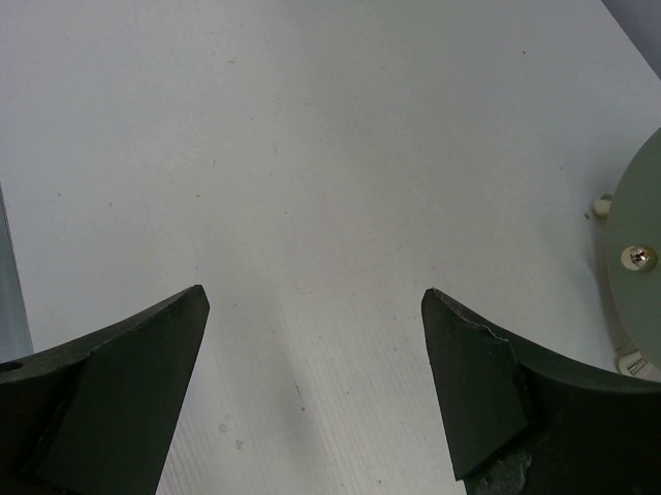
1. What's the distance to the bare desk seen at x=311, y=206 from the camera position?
34.3 cm
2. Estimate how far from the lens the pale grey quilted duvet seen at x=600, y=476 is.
not in view
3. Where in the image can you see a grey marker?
not in this picture
